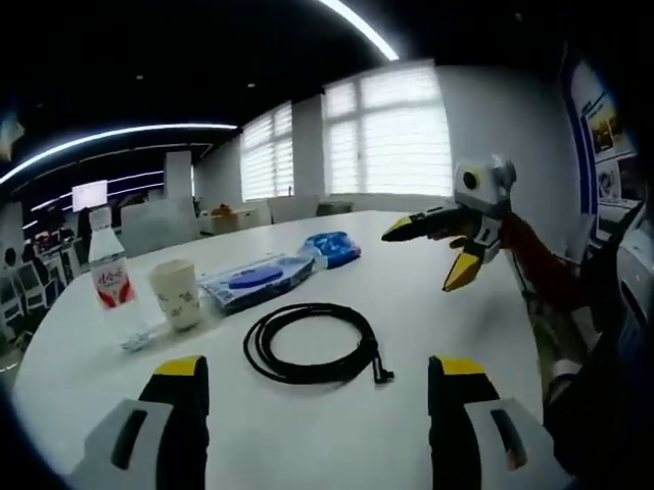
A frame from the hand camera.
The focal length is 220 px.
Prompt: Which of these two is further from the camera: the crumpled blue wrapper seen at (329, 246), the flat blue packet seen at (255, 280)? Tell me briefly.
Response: the crumpled blue wrapper

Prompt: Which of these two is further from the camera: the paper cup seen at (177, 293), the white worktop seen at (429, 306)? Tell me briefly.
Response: the white worktop

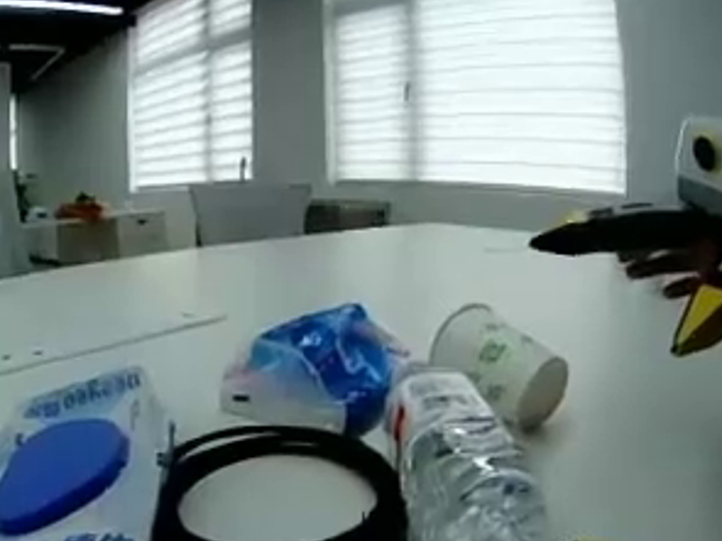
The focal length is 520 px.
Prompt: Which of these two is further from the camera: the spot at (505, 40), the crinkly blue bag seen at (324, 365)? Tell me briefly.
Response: the spot at (505, 40)

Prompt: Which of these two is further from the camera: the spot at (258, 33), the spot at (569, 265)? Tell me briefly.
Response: the spot at (258, 33)

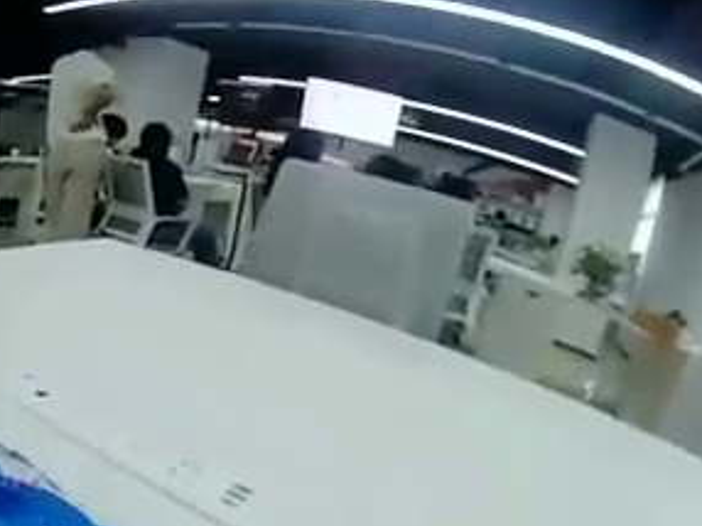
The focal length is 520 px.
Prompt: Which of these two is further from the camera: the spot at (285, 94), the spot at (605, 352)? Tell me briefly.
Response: the spot at (285, 94)

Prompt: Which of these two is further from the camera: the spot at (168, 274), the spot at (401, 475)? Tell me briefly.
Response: the spot at (168, 274)

